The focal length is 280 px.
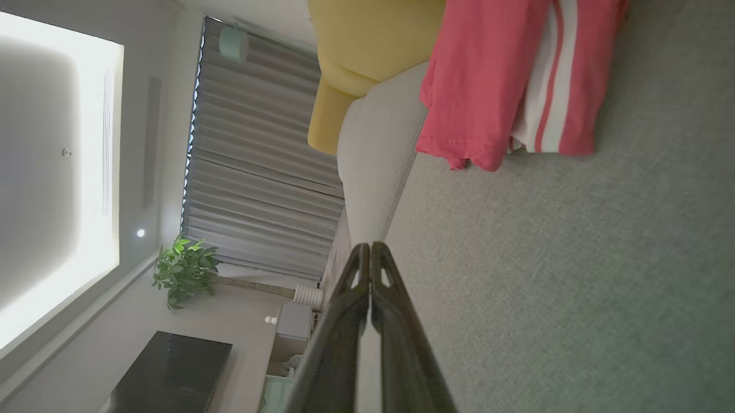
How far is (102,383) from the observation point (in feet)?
6.910

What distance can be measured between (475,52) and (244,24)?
11.532 feet

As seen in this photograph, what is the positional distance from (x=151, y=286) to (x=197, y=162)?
1.567 metres

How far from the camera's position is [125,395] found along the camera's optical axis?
2.034m

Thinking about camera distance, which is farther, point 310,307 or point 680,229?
point 310,307

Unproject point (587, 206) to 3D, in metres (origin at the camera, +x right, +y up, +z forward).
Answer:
(0.107, 0.011, 0.136)

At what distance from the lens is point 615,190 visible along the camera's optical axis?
0.410ft

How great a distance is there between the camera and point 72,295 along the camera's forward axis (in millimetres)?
2400

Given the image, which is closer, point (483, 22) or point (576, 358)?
point (576, 358)

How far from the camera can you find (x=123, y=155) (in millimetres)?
2733

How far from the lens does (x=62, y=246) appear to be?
7.859 feet

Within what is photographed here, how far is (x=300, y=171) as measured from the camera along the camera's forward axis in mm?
3639

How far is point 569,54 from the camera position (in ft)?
0.458

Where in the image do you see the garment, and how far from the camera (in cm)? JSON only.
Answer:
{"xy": [487, 86], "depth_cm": 18.1}

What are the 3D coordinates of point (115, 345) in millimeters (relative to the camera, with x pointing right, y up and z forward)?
(-2250, -1033, 2419)

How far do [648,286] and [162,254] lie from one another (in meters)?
3.853

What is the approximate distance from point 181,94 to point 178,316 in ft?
8.071

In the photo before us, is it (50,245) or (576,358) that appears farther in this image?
(50,245)
